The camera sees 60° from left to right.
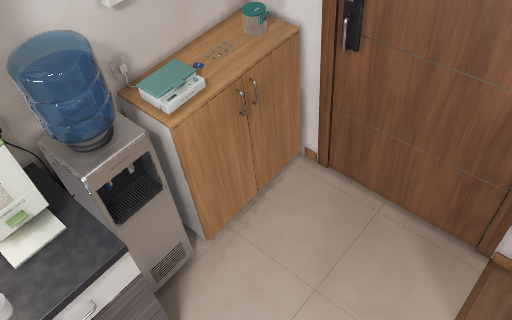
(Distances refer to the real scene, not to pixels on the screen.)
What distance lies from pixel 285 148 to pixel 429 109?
912 mm

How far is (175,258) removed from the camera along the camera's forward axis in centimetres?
230.1

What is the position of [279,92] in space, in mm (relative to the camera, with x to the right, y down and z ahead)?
(121, -347, 2290)

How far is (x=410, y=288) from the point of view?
7.305 feet

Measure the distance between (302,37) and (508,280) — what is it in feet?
5.179

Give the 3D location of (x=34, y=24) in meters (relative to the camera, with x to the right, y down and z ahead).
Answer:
(-0.763, -0.467, 1.536)

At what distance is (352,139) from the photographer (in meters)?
2.446

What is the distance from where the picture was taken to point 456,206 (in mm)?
2227

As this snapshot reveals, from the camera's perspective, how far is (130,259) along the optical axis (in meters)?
1.573

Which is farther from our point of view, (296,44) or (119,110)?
(296,44)

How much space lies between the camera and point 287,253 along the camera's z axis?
2411mm

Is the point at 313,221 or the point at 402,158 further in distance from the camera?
the point at 313,221

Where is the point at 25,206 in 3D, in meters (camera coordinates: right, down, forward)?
(-0.713, 0.144, 1.379)

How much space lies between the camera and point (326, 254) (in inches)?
93.99

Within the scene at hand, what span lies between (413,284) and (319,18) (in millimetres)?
1383

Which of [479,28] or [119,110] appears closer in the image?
[479,28]

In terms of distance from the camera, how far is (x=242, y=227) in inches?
100.11

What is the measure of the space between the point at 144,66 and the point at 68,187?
620 mm

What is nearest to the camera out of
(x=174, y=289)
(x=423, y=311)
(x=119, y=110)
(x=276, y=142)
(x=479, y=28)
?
(x=479, y=28)

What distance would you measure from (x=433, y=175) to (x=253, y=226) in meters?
0.999

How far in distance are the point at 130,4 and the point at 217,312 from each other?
1.487 m

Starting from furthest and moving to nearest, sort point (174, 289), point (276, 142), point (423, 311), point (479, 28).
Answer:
point (276, 142) → point (174, 289) → point (423, 311) → point (479, 28)

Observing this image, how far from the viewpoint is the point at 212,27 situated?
221.1 centimetres
